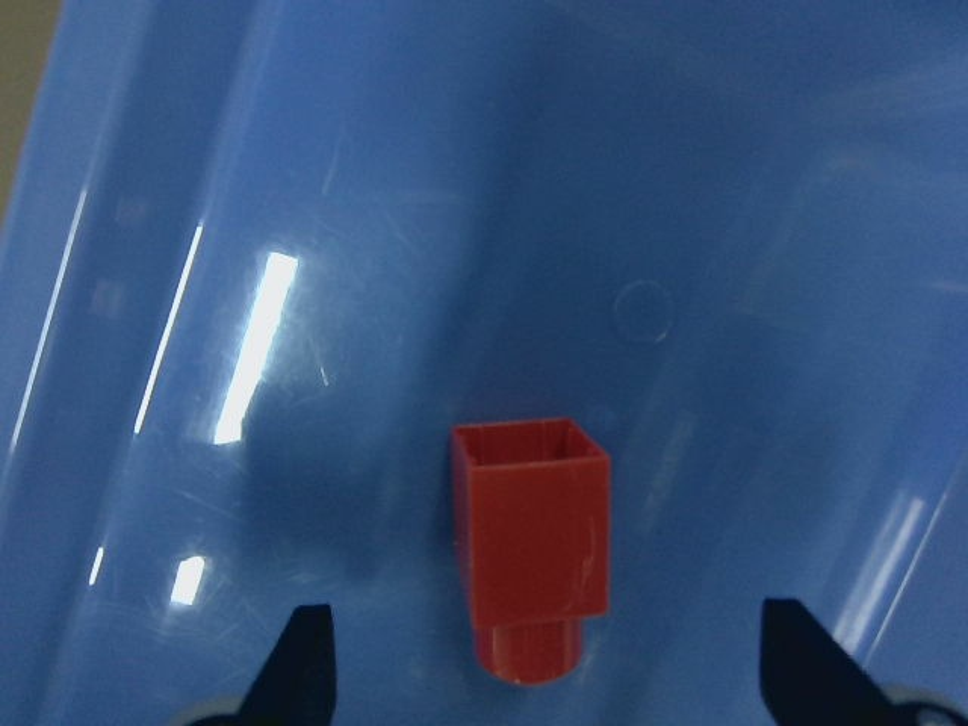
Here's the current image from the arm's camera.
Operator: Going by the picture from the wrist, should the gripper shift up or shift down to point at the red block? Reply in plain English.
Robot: Go up.
